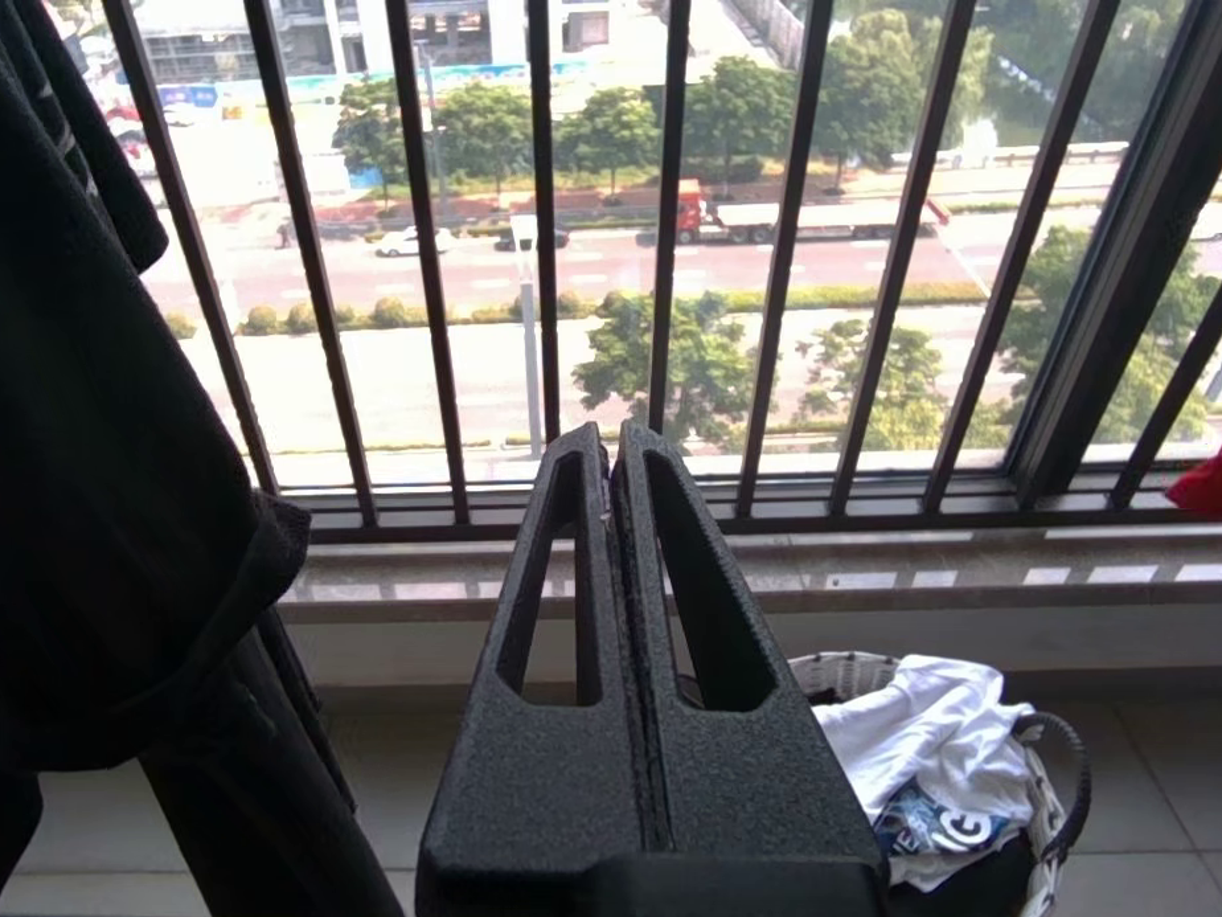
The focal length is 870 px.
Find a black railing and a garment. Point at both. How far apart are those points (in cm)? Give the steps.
Black railing: at (1044, 487), depth ≈ 120.0 cm
Garment: at (927, 749), depth ≈ 91.2 cm
Offset across the image ≈ 40.9 cm
Depth offset = 120.0 - 91.2 = 28.8 cm
Total distance = √(offset across the image² + depth offset²) = √(40.9² + 28.8²) = 50.0 cm
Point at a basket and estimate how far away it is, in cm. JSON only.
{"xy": [851, 672], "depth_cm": 101.6}
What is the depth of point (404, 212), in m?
0.97
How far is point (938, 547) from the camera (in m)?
1.21
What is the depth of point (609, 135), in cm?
90.9
